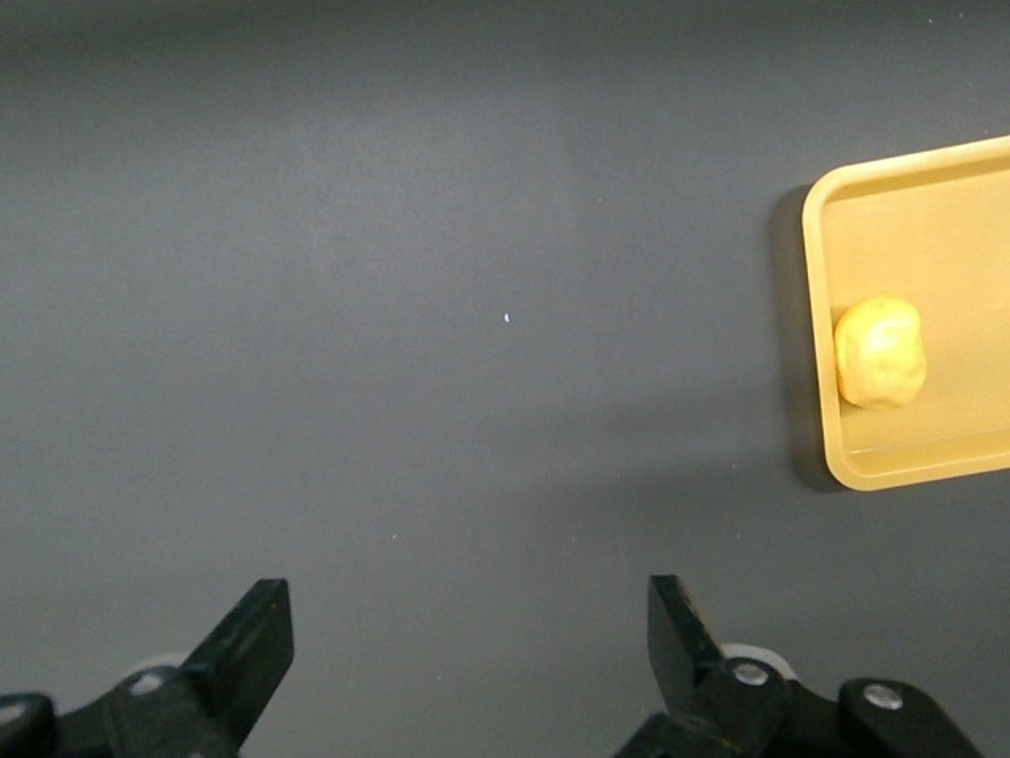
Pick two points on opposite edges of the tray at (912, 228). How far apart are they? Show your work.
Actual size ~ 26.4 cm
Edges: (906, 155), (906, 484)
Size in pixels = 484 - 155 = 329 px
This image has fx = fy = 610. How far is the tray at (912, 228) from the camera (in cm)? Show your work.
Depth = focal length * actual size / size in pixels = 610 * 26.4 / 329 = 48.9 cm
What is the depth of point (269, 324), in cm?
51.6
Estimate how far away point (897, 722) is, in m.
0.091
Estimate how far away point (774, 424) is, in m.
0.524
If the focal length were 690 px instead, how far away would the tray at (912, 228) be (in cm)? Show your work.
Depth = focal length * actual size / size in pixels = 690 * 26.4 / 329 = 55.4 cm
